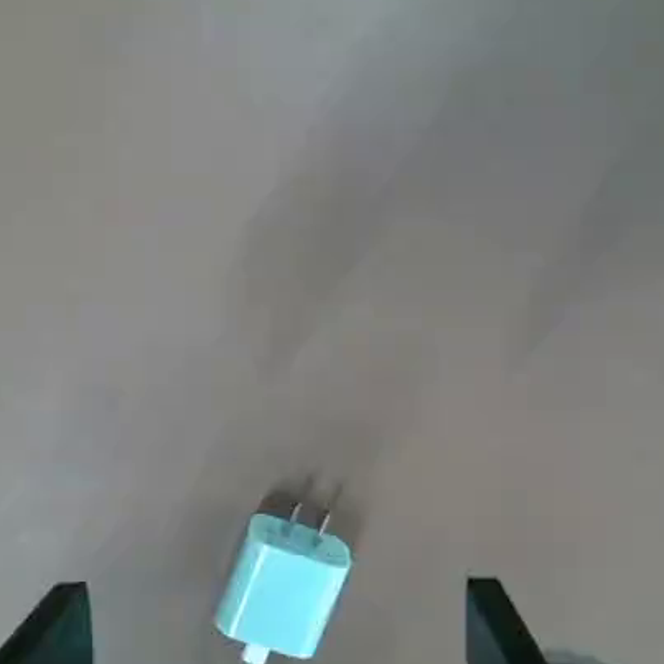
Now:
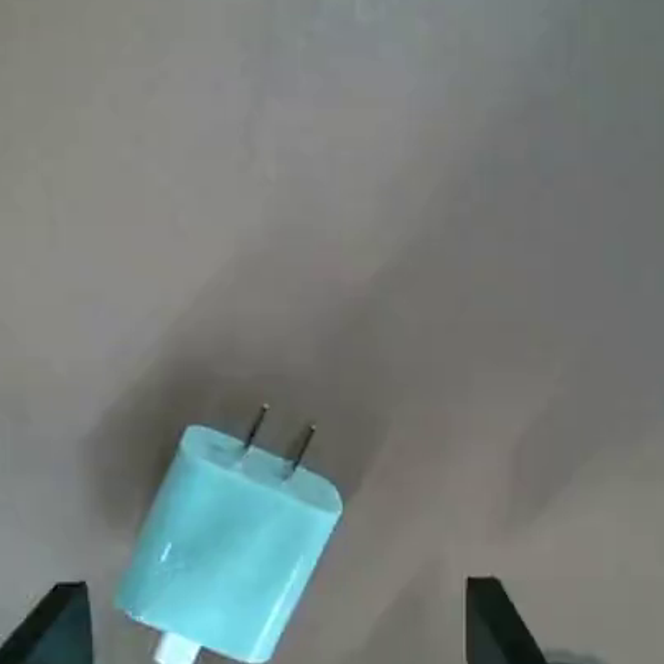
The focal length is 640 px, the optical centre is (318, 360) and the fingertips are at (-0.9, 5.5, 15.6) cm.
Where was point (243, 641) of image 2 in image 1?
[295, 645]
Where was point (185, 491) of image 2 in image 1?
[254, 561]
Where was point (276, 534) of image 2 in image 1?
[310, 582]
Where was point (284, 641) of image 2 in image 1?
[323, 643]
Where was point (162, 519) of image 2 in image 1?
[241, 577]
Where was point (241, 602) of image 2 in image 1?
[292, 622]
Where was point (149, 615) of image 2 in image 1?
[236, 634]
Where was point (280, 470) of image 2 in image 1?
[313, 539]
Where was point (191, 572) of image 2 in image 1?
[261, 607]
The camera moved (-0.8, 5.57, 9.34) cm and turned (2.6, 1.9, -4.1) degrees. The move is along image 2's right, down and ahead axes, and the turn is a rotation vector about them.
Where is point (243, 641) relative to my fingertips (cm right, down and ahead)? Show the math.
In image 1: (295, 645)
Lens distortion: small
Corrected for the turn = (295, 645) rotated by (-2.6, -1.9, 4.1) degrees = (251, 678)
Parallax in y = 678 − 641 = 37 px
Pixels from centre = 678 − 360 = 318 px
Depth = (focal length × move down − pixels from centre × move ahead) ÷ parallax = (640 × 5.57 − 318 × 9.34) ÷ 37 = (3564.8 − 2970.12) ÷ 37 = 594.68 ÷ 37 = 16.1 cm
Right of the camera = (x − centre x) × depth ÷ focal length = (243 − 318) × 16.1 ÷ 640 = -1.9 cm
Down from the camera = (y − centre y) × depth ÷ focal length = (641 − 360) × 16.1 ÷ 640 = 7.1 cm
From the fingertips = (right, down, depth) − fingertips = (-1.9, 7.1, 16.1) − (-0.9, 5.5, 15.6) = (-1.0, 1.6, 0.5) cm
Between the fingers? maybe
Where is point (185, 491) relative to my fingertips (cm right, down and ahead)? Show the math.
In image 1: (254, 561)
Lens distortion: small
Corrected for the turn = (254, 561) rotated by (-2.6, -1.9, 4.1) degrees = (216, 588)
Parallax in y = 588 − 491 = 97 px
Pixels from centre = 588 − 360 = 228 px
Depth = (focal length × move down − pixels from centre × move ahead) ÷ parallax = (640 × 5.57 − 228 × 9.34) ÷ 97 = (3564.8 − 2129.52) ÷ 97 = 1435.28 ÷ 97 = 14.8 cm
Right of the camera = (x − centre x) × depth ÷ focal length = (185 − 318) × 14.8 ÷ 640 = -3.1 cm
Down from the camera = (y − centre y) × depth ÷ focal length = (491 − 360) × 14.8 ÷ 640 = 3.0 cm
From the fingertips = (right, down, depth) − fingertips = (-3.1, 3.0, 14.8) − (-0.9, 5.5, 15.6) = (-2.2, -2.5, -0.8) cm
Between the fingers? no
